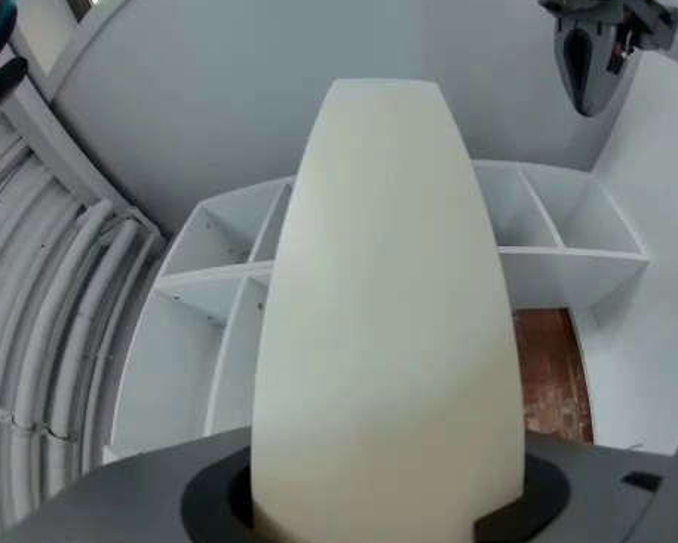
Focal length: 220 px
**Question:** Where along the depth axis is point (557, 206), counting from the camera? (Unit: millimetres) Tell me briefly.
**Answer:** The depth of point (557, 206) is 472 millimetres.

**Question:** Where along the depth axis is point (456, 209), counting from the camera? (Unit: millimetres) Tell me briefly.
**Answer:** The depth of point (456, 209) is 74 millimetres.

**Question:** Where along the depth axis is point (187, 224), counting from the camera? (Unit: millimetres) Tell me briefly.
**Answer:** The depth of point (187, 224) is 627 millimetres.

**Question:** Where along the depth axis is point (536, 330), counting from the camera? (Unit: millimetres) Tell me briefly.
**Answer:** The depth of point (536, 330) is 472 millimetres.

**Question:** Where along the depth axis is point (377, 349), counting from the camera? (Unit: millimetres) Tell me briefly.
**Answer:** The depth of point (377, 349) is 54 millimetres.

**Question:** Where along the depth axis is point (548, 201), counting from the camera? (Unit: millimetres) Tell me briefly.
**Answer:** The depth of point (548, 201) is 470 millimetres.

